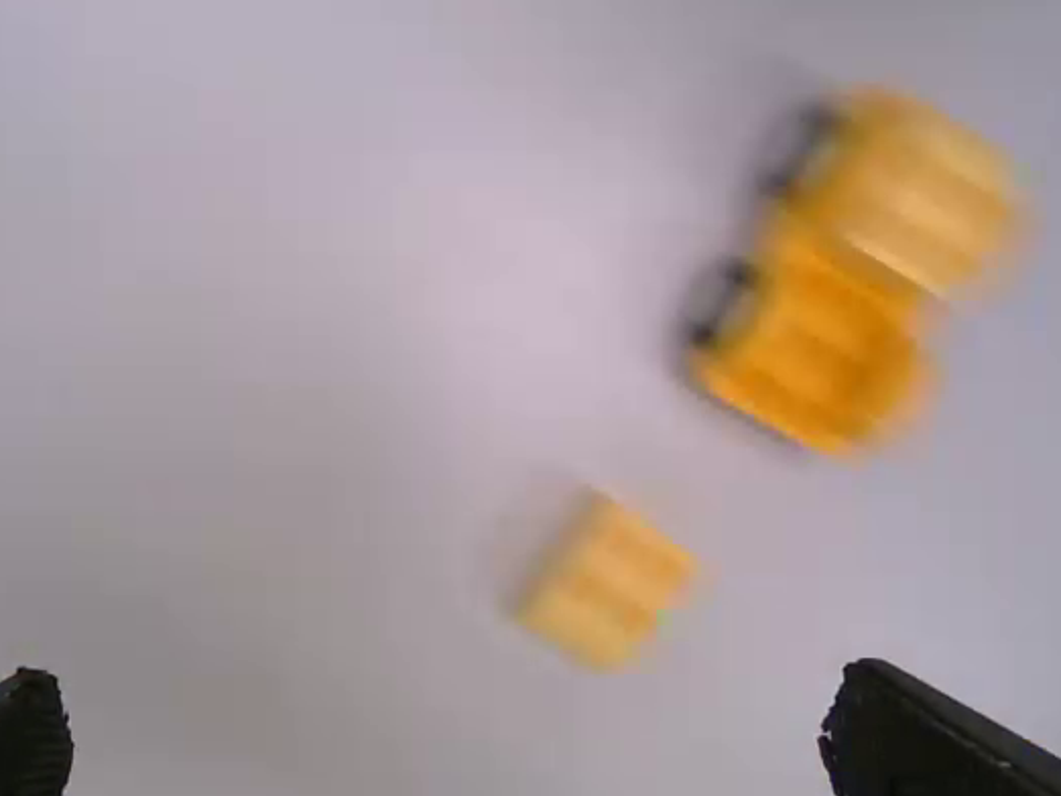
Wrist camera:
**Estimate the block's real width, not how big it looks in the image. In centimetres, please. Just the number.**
4.1

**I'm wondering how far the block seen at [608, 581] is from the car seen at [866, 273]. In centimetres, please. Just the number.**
11.1

